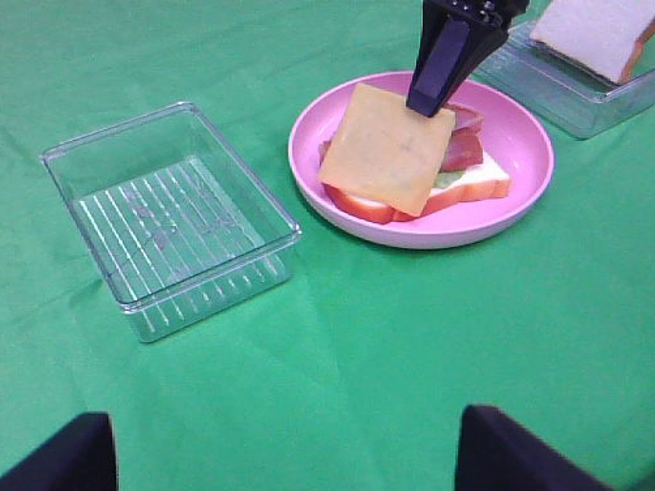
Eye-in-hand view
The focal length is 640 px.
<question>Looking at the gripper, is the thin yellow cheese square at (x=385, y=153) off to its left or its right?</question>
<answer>right</answer>
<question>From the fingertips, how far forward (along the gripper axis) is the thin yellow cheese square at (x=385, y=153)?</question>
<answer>~404 mm</answer>
